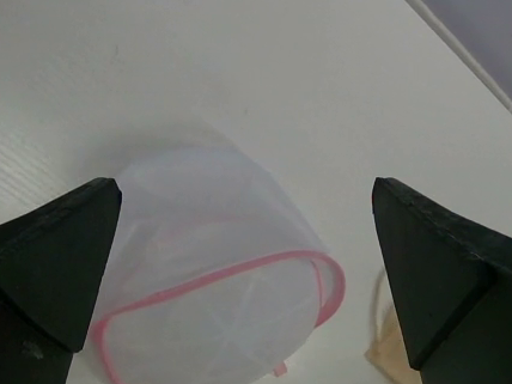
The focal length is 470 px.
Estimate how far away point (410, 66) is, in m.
0.523
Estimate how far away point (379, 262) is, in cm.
45.8
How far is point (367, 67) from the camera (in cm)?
49.2
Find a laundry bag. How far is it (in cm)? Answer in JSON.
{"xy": [220, 279], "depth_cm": 30.3}
